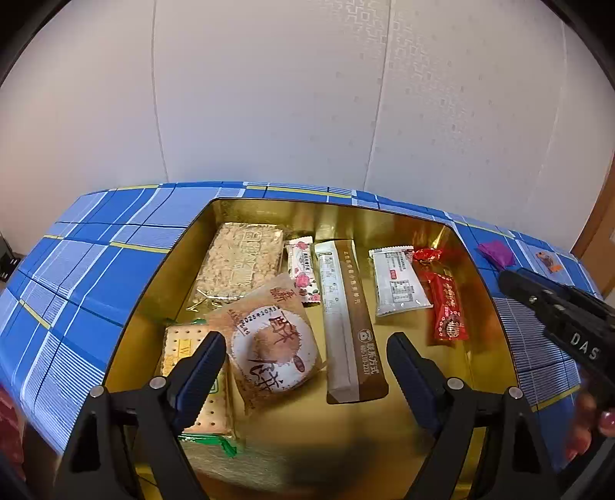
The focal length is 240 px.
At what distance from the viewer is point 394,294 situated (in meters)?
0.202

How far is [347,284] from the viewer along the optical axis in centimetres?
21.2

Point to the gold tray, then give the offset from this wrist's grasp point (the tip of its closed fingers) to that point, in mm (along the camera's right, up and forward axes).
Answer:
(472, 301), offset (159, 3, 51)

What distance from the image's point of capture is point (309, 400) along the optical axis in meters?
0.150

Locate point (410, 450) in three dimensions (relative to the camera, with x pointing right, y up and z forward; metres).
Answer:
(0.075, -0.131, 0.120)

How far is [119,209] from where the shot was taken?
1.044 ft

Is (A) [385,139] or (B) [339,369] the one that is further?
(A) [385,139]

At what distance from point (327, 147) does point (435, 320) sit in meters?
0.304

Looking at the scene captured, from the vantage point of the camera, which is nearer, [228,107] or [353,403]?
[353,403]

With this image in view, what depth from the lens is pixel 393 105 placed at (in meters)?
0.285

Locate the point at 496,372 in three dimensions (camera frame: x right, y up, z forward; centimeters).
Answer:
(15.1, -8.3, 12.8)

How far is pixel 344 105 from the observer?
29.7cm

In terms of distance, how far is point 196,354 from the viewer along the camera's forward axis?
0.086 meters

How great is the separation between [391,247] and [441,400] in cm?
20.4

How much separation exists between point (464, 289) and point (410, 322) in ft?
0.226

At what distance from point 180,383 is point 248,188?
331 millimetres

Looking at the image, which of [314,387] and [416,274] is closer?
[314,387]

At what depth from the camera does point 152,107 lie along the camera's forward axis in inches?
11.42
